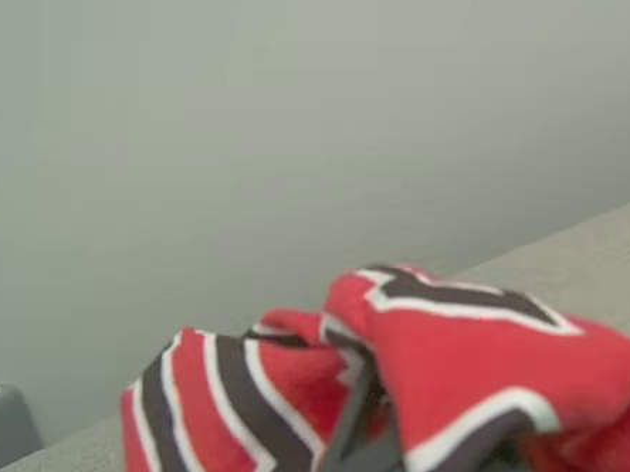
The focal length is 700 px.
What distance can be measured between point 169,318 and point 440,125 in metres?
0.328

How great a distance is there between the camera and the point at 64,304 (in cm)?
58.4

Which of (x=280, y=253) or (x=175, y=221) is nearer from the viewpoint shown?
(x=175, y=221)

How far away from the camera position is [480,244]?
0.821 meters

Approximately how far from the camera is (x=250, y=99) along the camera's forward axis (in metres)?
0.604

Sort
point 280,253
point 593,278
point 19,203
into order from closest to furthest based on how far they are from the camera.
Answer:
point 593,278, point 19,203, point 280,253

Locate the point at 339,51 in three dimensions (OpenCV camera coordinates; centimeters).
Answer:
(2.3, -15.9, 62.9)

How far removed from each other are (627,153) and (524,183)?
203 mm

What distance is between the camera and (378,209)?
0.717 meters

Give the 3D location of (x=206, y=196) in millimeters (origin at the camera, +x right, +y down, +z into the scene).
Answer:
(-90, -32, 615)

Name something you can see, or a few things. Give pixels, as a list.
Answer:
- jersey (520, 369)

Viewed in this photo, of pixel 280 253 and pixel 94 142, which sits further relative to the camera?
pixel 280 253

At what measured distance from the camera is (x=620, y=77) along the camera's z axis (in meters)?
0.846

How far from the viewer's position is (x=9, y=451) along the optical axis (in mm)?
597

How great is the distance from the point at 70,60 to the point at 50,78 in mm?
19

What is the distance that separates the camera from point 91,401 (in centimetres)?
62.7

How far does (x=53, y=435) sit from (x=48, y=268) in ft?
0.507

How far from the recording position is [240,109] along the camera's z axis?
0.603m
